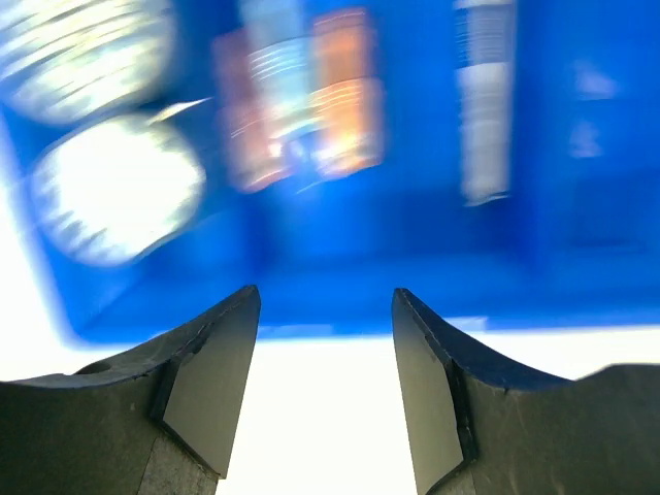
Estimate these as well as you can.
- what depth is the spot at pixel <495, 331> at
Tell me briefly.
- It's roughly 19.7 cm from the lens.
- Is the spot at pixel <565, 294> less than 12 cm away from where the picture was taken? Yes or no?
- No
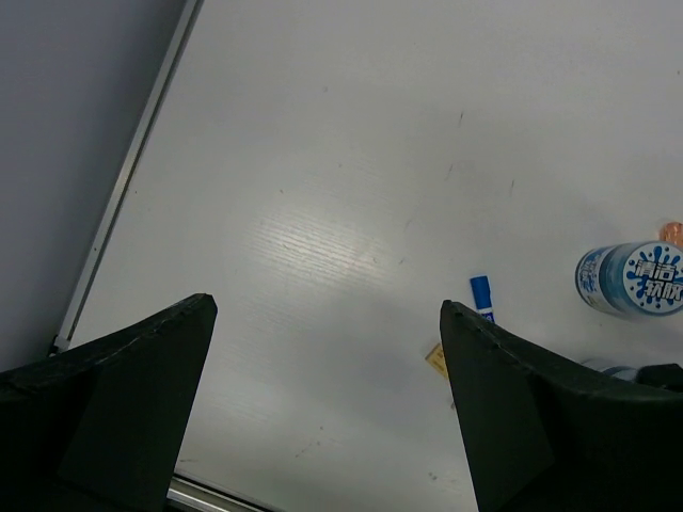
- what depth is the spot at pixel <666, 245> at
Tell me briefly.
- It's roughly 34.5 cm from the lens.
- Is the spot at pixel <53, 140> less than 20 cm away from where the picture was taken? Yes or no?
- No
